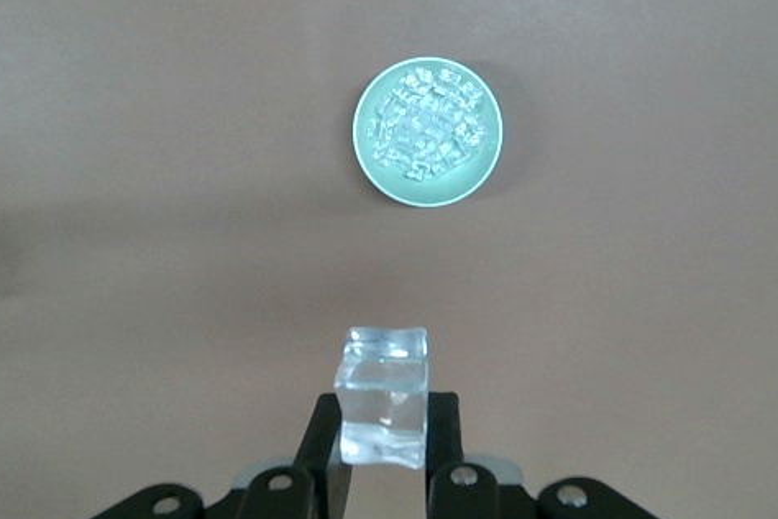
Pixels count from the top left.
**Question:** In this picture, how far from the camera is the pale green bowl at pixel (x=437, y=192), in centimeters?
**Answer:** 59.9

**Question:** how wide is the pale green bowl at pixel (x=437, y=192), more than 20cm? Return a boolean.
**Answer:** False

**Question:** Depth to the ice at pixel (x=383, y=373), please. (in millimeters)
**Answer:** 159

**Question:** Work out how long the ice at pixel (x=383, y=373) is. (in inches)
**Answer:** 1.4

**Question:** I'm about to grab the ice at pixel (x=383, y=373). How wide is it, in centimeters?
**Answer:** 2.2

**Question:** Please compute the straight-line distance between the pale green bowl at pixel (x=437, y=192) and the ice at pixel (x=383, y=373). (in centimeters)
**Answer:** 44.3

